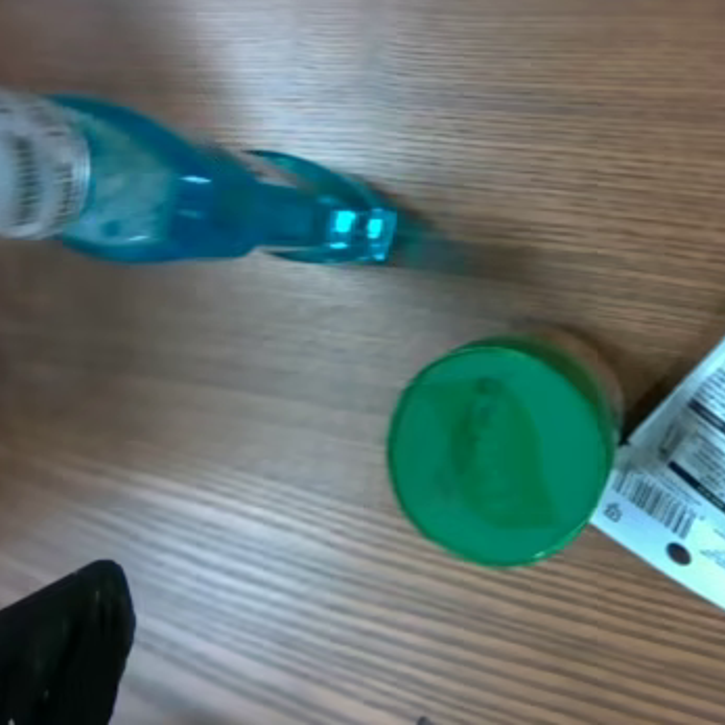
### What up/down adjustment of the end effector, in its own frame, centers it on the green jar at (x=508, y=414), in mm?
down: 27

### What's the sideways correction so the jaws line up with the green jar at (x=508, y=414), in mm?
right: 14

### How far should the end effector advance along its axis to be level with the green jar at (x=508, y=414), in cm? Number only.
9.6

